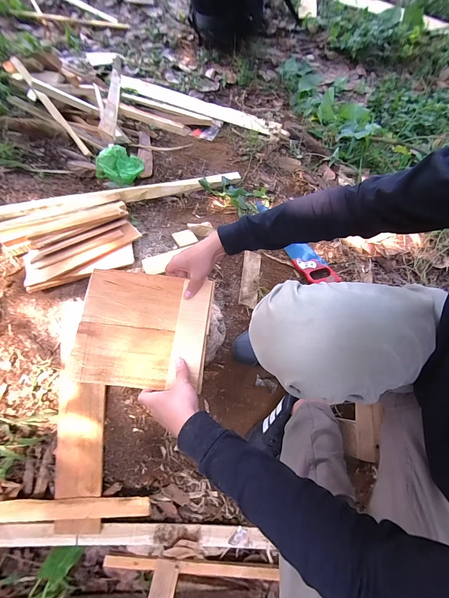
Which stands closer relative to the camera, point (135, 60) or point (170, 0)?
point (135, 60)

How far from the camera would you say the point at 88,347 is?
510mm

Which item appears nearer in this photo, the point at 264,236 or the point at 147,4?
the point at 264,236

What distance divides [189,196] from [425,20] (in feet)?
6.864

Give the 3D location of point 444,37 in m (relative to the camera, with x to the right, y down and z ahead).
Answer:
(1.394, -1.665, 1.356)

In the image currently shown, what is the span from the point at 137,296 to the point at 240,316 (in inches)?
10.60

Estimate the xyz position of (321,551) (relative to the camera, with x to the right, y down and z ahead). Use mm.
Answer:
(99, 249, 268)

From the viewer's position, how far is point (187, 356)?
0.492m

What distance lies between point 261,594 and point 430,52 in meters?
2.684

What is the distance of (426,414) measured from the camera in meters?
0.316

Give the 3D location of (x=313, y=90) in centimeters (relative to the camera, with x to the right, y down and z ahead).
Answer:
(50.6, -118.5, 131.3)

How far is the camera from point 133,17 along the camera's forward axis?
1755 mm

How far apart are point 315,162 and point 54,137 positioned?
3.349 ft

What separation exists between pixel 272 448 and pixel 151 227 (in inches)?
26.41

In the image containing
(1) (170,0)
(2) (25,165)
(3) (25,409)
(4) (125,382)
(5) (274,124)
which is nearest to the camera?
(4) (125,382)

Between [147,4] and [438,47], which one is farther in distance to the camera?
[147,4]

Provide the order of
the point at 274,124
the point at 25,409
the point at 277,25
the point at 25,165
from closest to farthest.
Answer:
1. the point at 25,409
2. the point at 25,165
3. the point at 274,124
4. the point at 277,25

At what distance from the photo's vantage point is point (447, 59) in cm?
135.8

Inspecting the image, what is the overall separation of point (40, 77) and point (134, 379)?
1366mm

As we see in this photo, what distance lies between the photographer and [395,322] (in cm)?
22.9

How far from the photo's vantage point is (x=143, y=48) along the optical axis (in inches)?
64.58

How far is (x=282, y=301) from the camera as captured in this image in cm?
23.7

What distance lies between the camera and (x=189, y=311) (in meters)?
0.505
